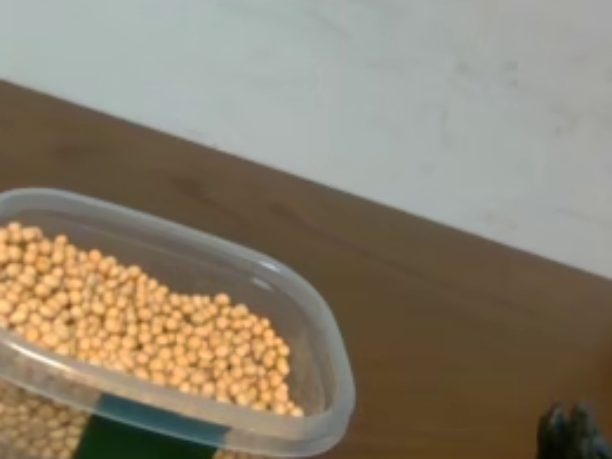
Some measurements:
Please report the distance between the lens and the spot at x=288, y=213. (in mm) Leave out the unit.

583

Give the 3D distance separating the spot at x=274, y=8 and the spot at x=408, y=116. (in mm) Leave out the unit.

148

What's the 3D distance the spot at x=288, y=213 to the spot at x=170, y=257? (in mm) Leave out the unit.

246

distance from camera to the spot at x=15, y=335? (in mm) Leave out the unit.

238

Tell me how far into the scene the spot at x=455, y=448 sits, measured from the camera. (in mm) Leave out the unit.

419

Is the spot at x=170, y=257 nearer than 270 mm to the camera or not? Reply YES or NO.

NO

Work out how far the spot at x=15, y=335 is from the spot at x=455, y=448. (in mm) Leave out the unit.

259

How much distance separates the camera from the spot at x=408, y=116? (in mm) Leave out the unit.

667

